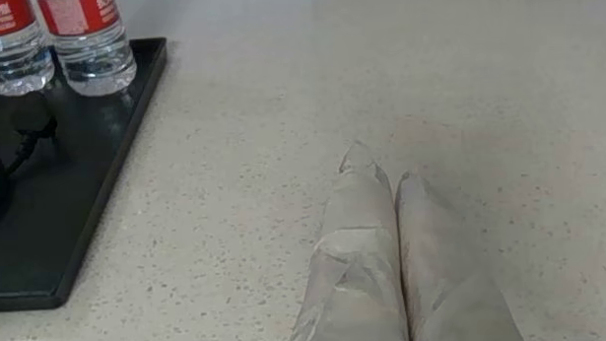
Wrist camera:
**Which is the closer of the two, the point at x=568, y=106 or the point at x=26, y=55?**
That's the point at x=568, y=106.

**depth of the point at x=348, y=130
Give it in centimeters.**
Its depth is about 52.4 cm.

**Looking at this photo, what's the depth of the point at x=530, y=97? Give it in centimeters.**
I'd say 53.9 cm.

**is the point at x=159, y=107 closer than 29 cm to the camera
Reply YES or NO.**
NO

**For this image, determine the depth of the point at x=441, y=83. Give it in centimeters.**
The point at x=441, y=83 sits about 57.2 cm away.

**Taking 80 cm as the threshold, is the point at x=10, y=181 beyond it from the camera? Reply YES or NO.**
NO

